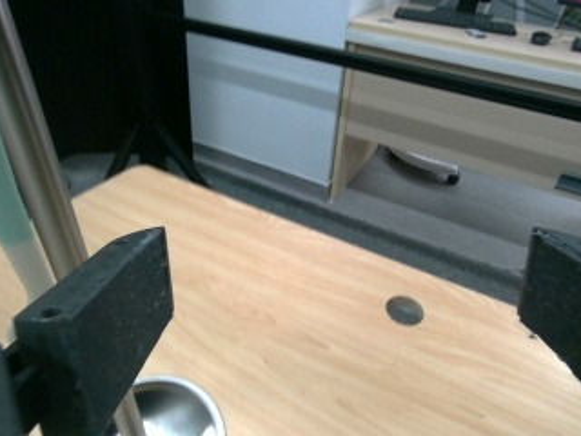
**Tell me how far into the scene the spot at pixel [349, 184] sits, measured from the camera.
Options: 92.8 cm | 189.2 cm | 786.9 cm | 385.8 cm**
189.2 cm

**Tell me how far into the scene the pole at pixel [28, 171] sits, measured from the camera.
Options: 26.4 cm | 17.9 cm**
17.9 cm

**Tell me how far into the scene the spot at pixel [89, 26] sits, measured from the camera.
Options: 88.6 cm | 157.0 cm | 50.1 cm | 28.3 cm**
157.0 cm

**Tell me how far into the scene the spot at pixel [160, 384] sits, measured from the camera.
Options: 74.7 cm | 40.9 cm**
40.9 cm

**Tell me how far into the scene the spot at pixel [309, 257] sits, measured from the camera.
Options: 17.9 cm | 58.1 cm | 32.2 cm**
58.1 cm

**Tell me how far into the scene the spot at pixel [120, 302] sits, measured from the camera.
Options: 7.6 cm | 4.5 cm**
7.6 cm

